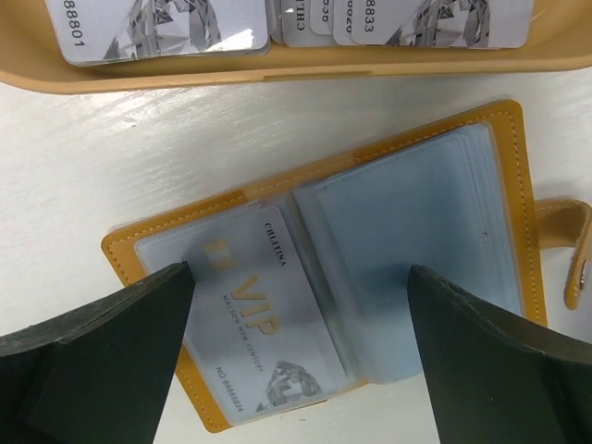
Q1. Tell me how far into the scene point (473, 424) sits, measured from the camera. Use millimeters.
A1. 86 millimeters

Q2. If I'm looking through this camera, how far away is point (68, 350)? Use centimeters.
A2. 7.7 centimeters

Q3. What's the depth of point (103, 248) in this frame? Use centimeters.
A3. 15.6 centimeters

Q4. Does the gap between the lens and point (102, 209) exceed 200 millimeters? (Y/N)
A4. N

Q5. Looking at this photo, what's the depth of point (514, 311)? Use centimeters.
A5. 15.3 centimeters

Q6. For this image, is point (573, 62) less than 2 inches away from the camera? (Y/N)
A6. N

